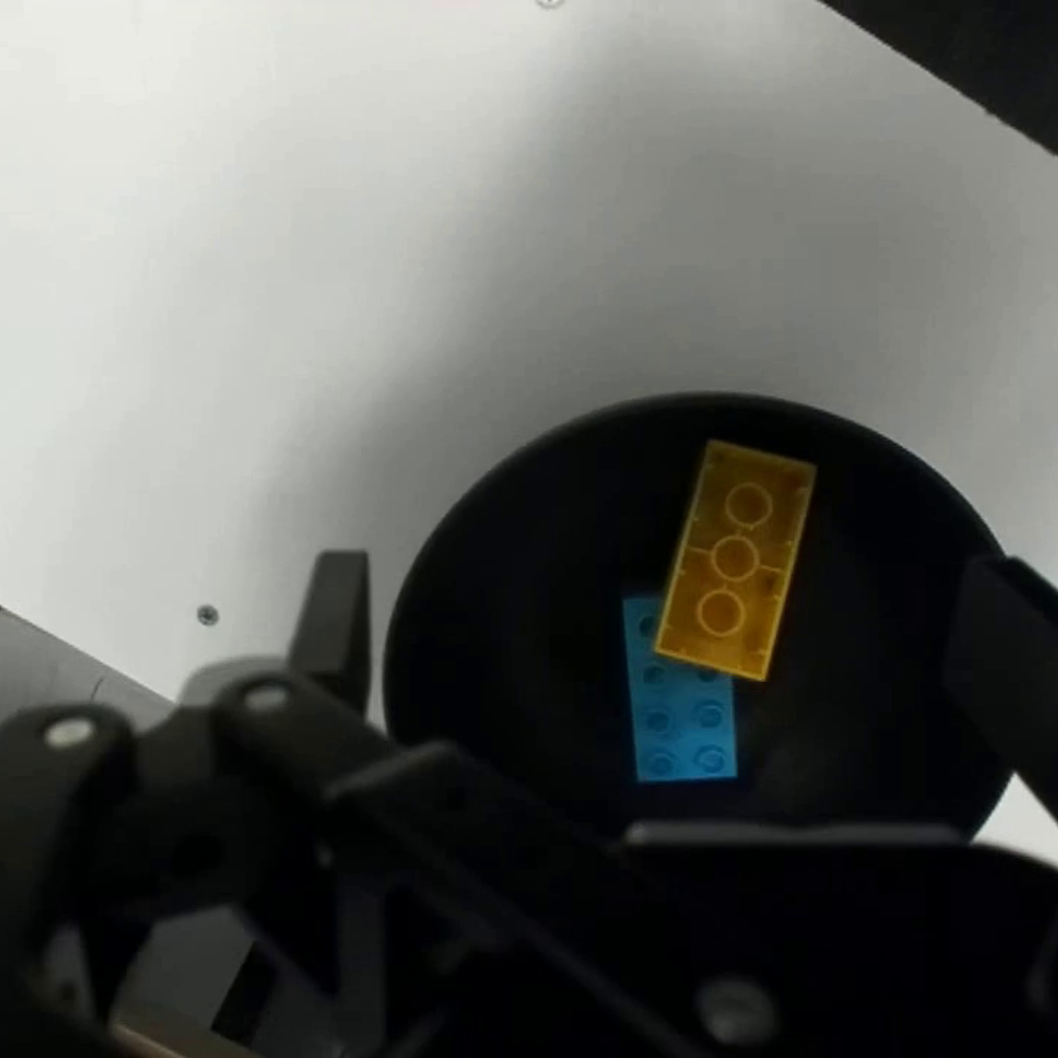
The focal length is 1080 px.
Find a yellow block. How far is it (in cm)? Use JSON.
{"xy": [735, 559], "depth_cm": 29.6}
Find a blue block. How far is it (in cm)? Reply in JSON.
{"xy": [684, 720], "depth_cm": 34.0}
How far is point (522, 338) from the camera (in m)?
0.328
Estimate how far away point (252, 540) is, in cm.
36.2
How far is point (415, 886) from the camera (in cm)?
8.8
